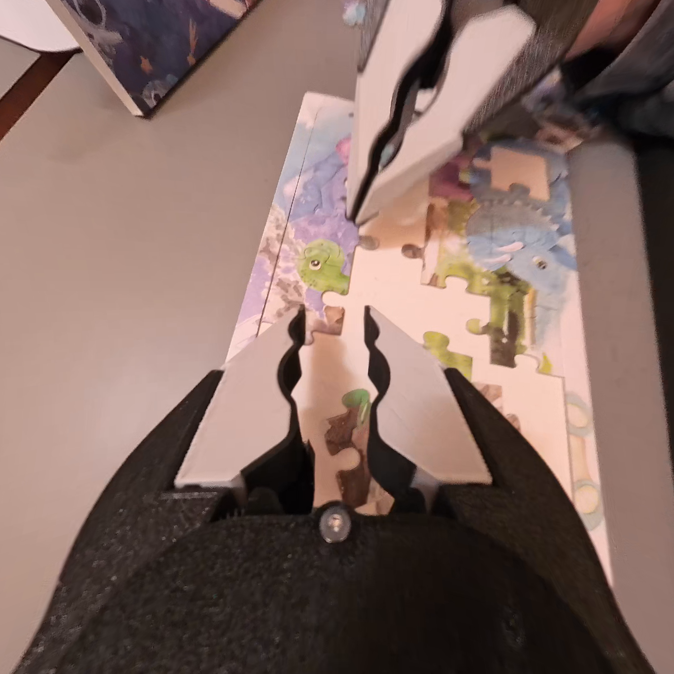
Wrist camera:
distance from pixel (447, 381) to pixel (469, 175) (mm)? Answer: 200 mm
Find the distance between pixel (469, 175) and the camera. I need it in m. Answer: 0.219 m
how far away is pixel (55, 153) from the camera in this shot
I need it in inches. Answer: 7.7 in
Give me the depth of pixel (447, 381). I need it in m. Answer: 0.089 m
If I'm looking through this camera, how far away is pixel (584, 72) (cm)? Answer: 21.9 cm
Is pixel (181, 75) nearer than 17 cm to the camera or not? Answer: No
